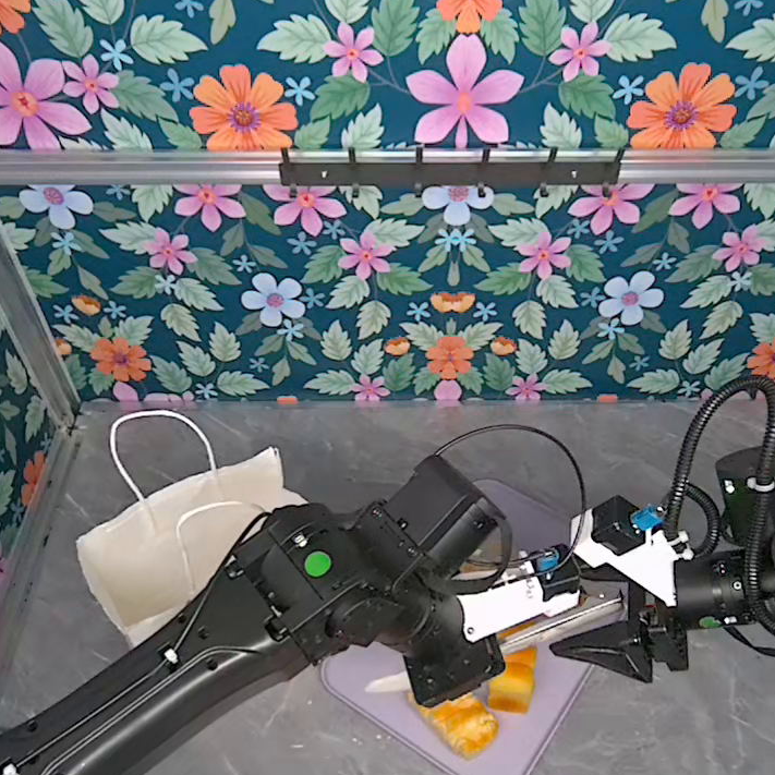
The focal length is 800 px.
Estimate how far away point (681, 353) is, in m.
1.202
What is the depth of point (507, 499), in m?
1.112
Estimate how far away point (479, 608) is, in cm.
58.8
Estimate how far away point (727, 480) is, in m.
0.567
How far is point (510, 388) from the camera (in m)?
1.247
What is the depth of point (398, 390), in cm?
124.7
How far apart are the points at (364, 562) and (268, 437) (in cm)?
77.0
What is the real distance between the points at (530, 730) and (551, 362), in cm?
55.8
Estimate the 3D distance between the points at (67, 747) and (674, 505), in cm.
41.2
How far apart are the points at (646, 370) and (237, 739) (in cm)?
79.2
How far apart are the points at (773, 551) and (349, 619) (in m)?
0.296
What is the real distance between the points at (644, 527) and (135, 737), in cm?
35.7
